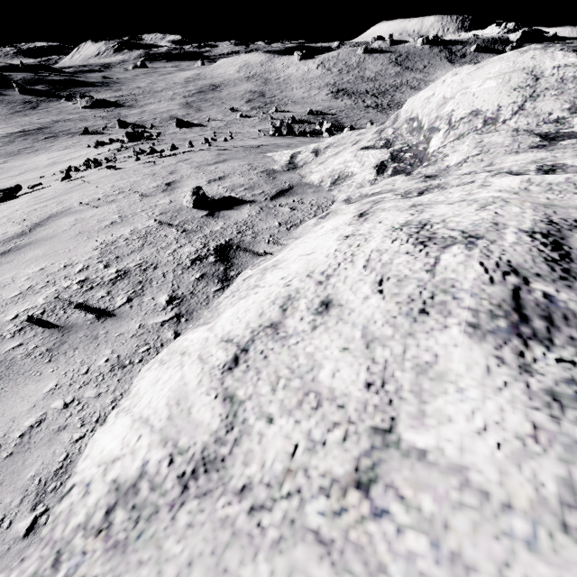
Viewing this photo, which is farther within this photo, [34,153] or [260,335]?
[34,153]

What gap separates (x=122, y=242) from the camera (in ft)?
11.2

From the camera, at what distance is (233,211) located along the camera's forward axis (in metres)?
4.11

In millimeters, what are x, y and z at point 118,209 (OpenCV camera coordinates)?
(-2803, -1301, 4758)

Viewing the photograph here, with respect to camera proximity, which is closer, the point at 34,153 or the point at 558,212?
the point at 558,212

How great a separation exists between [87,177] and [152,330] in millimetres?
11176

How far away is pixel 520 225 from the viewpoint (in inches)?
59.5

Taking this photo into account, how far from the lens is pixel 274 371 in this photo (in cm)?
128

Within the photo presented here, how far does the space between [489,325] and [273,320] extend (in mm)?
944

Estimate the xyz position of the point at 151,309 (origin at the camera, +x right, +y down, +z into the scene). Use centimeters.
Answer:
(-104, 16, 219)

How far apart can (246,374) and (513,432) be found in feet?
3.19

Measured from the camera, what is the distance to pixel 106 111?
207 ft

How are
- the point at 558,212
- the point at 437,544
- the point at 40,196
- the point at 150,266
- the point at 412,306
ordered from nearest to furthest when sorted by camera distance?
the point at 437,544 → the point at 412,306 → the point at 558,212 → the point at 150,266 → the point at 40,196

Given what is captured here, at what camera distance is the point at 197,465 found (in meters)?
1.07

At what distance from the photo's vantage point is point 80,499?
110 centimetres

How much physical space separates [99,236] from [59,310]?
176cm

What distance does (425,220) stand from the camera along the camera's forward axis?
1.75 metres

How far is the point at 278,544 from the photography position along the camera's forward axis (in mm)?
804

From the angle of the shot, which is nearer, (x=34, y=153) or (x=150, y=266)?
(x=150, y=266)

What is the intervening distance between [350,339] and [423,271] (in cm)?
50

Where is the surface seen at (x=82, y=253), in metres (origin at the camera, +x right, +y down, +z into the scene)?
(-2.32, -0.39, 3.25)

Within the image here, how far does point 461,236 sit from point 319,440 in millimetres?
1242

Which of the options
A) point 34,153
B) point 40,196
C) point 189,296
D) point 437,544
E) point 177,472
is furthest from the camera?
point 34,153
